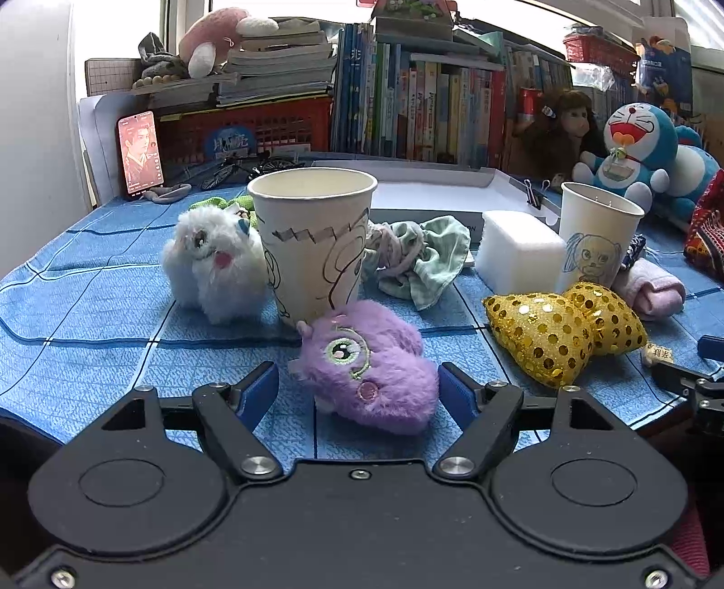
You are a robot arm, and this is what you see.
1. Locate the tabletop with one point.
91,326
